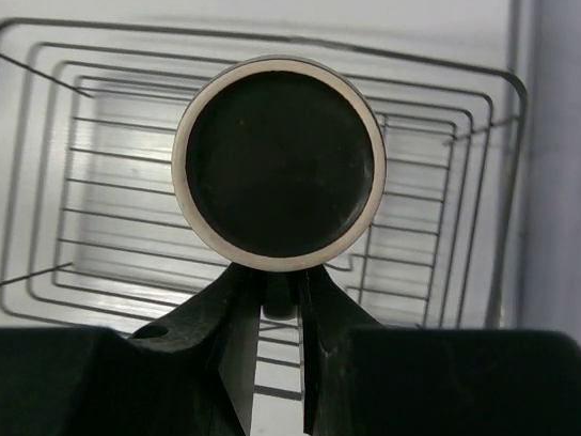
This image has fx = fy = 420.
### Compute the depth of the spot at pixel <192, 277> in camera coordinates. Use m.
That's 0.43 meters.

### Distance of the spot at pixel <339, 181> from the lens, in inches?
The camera is 4 inches from the spot at pixel <339, 181>.

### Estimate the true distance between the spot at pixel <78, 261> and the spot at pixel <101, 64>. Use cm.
Roughly 20 centimeters in a straight line.

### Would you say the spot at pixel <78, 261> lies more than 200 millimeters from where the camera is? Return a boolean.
true

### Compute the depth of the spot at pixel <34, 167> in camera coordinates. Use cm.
Estimated at 44 centimeters.

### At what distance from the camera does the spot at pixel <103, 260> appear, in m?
The depth is 0.44 meters.

